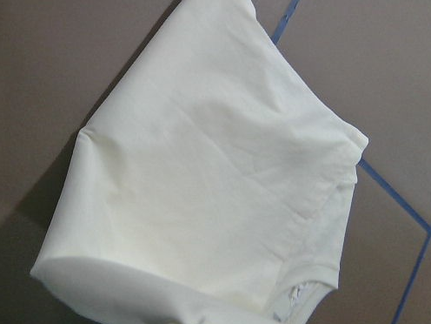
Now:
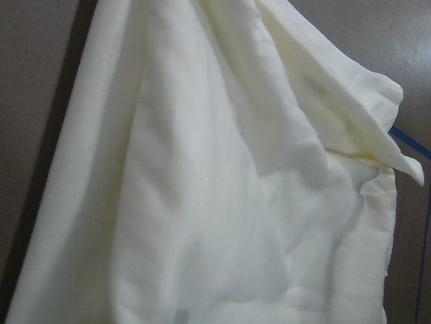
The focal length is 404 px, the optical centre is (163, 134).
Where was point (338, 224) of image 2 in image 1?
[287, 203]
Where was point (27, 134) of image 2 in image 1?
[119, 61]
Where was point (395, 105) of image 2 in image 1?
[360, 149]
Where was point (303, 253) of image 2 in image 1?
[254, 205]
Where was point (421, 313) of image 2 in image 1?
out of view
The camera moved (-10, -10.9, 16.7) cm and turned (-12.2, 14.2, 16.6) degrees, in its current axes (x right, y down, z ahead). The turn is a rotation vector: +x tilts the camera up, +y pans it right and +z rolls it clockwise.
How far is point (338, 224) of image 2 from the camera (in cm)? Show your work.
Same point in image 1: (287, 203)
Lens distortion: small
Corrected for the turn = (287, 203) rotated by (12.2, -14.2, -16.6) degrees = (185, 94)
Disparity in x = 185 − 338 = -153 px
Pixels from centre = 185 − 163 = 22 px
Depth = (focal length × move right − pixels from centre × move ahead) ÷ disparity = (404 × (-10) − 22 × 16.7) ÷ (-153) = (-4040 − 367.4) ÷ (-153) = -4407.4 ÷ (-153) = 28.8 cm
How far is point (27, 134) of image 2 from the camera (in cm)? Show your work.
Same point in image 1: (119, 61)
Lens distortion: small
Corrected for the turn = (119, 61) rotated by (12.2, -14.2, -16.6) degrees = (-28, -7)
Disparity in y = -7 − 134 = -141 px
Pixels from centre = -7 − 134 = -141 px
Depth = (focal length × move down − pixels from centre × move ahead) ÷ disparity = (404 × (-10.9) − (-141) × 16.7) ÷ (-141) = (-4403.6 − (-2354.7)) ÷ (-141) = -2048.9 ÷ (-141) = 14.5 cm
